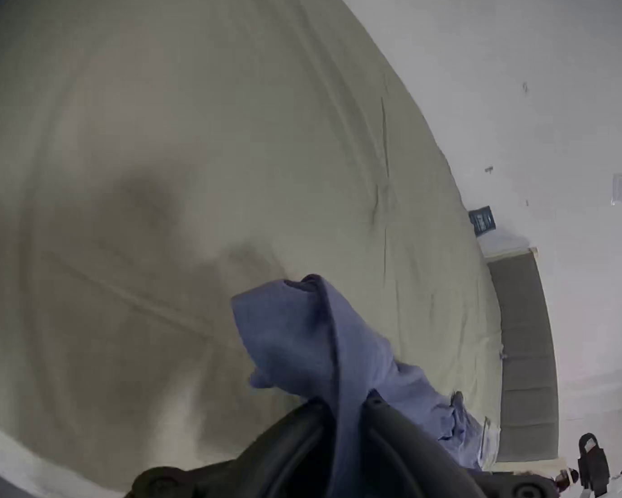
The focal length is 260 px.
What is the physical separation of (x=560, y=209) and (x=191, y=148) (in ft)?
5.266

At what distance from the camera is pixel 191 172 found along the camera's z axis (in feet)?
0.488

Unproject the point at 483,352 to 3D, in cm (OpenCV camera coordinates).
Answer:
(57.0, 33.7, 66.9)

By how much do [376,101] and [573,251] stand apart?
5.351ft

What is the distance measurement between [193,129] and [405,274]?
0.997 feet

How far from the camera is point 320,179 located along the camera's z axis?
242 millimetres

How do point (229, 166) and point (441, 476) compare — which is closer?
point (441, 476)

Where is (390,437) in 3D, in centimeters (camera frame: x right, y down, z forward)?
(2.3, 5.8, 6.2)

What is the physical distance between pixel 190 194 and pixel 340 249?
0.141 metres

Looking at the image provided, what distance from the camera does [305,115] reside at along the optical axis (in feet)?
0.822

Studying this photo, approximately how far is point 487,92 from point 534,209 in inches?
27.32

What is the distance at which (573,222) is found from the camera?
914 mm

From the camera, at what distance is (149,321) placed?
111 millimetres

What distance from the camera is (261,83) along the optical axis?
21.3 centimetres

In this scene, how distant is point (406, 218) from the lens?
388 millimetres

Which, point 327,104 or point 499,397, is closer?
point 327,104

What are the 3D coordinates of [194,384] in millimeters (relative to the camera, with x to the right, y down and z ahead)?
(-65, 69, 117)

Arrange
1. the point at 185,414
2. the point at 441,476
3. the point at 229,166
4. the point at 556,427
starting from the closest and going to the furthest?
the point at 441,476
the point at 185,414
the point at 229,166
the point at 556,427

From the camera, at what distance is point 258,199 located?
183 mm

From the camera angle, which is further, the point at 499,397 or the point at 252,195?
the point at 499,397

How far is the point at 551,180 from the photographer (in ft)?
2.800

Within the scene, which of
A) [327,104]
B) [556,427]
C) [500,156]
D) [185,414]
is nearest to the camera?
[185,414]

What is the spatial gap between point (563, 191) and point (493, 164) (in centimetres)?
43.9
